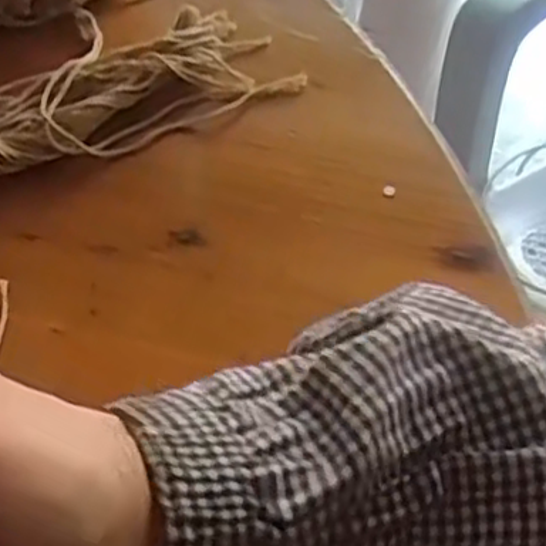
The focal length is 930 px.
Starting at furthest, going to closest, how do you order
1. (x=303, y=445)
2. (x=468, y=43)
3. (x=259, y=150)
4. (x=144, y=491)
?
1. (x=468, y=43)
2. (x=259, y=150)
3. (x=303, y=445)
4. (x=144, y=491)

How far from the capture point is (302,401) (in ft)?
0.83

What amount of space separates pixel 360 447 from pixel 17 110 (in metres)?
0.27

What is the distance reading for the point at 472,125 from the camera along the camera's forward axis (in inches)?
32.19

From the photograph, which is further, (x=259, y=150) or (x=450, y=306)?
(x=259, y=150)

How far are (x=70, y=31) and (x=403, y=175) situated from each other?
0.633ft

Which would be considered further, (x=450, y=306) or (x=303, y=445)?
(x=450, y=306)

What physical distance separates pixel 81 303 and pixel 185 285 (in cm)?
4.3

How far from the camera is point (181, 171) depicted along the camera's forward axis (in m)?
0.42

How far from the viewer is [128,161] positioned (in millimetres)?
421

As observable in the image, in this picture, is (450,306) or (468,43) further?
(468,43)

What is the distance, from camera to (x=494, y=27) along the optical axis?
0.75 meters

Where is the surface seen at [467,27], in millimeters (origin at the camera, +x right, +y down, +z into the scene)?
(156, -197, 750)

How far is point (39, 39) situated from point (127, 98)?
8.0 cm

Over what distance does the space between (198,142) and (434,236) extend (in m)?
0.12

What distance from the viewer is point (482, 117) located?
0.81m

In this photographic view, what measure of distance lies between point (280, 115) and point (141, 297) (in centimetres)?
11.8

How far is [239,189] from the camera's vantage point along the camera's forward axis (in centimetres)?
41.1

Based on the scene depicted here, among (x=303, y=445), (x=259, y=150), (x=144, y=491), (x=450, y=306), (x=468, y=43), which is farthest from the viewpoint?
(x=468, y=43)

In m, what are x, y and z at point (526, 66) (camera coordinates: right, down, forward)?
(0.367, -0.300, 1.356)

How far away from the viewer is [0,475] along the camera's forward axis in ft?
0.61

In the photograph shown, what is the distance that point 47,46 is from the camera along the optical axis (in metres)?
0.47

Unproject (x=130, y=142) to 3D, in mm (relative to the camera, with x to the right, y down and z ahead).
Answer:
(-66, -60, 427)
